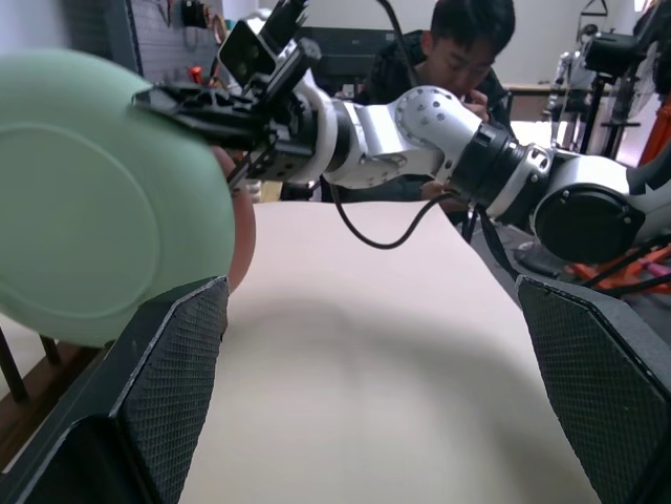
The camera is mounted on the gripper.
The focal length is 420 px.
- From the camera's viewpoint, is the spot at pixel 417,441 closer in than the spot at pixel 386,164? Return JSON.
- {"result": true}
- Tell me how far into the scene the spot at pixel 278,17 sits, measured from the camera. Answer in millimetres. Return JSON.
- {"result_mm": 278}
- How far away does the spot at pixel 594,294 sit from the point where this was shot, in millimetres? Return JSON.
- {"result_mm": 79}
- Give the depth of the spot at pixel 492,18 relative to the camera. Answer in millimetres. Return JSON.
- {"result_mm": 847}
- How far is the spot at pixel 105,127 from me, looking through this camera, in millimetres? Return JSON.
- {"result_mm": 201}
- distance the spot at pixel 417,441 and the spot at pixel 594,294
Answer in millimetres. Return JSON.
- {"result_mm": 229}
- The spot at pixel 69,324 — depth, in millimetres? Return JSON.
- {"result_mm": 245}
